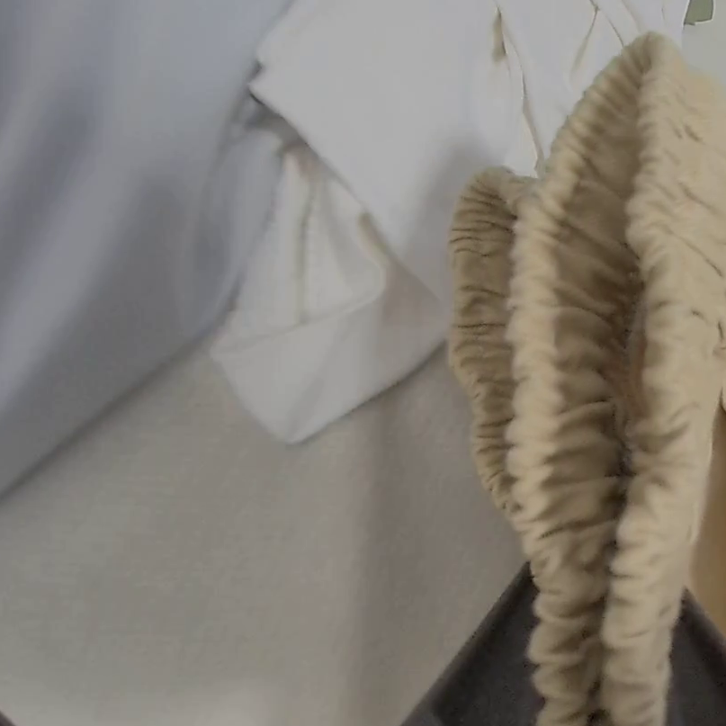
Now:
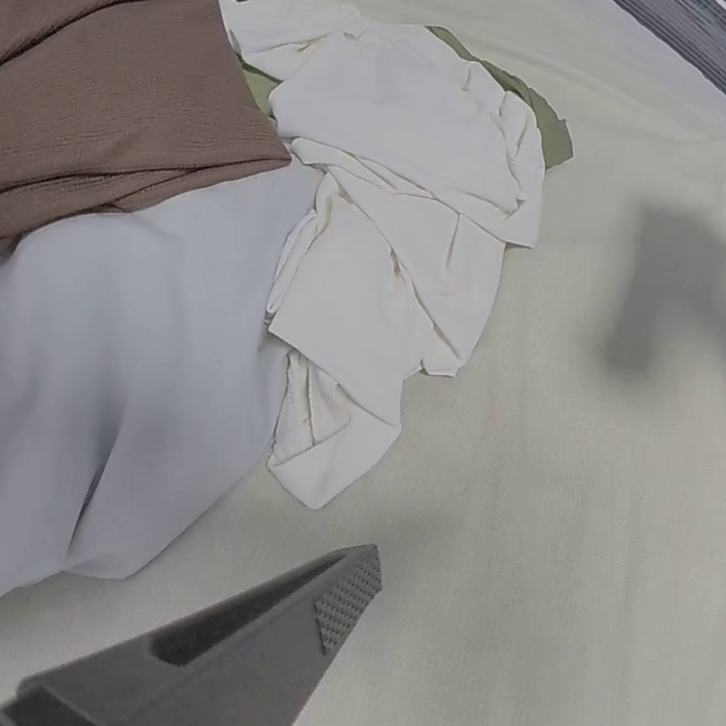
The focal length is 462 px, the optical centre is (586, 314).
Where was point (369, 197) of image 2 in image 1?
out of view
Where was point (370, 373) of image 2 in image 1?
[428, 204]
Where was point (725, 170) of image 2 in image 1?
out of view
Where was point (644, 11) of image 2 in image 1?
out of view
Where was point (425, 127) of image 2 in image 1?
out of view
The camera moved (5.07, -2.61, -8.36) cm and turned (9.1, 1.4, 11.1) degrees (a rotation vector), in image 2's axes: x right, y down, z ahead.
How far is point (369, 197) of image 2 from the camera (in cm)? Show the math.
In image 1: out of view, so can't triangulate
Depth by eye ≈ 20.8 cm
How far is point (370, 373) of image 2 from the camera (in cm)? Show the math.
In image 1: (428, 204)
Lens distortion: too large to triangulate
Depth by eye ≈ 18.1 cm
